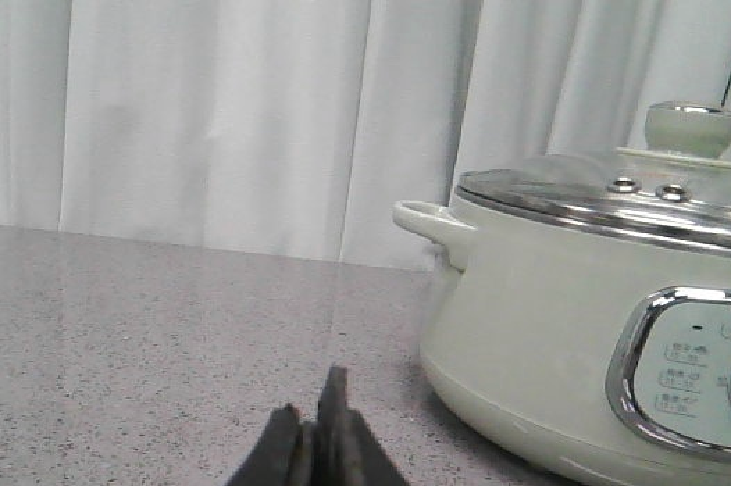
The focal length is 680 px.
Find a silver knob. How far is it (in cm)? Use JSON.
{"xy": [688, 128], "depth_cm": 36.7}
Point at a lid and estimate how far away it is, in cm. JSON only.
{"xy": [673, 195], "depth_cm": 31.3}
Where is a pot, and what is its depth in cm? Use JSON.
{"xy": [595, 333], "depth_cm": 30.8}
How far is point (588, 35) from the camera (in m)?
0.73
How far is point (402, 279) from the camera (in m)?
0.75
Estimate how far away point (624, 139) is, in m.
0.79
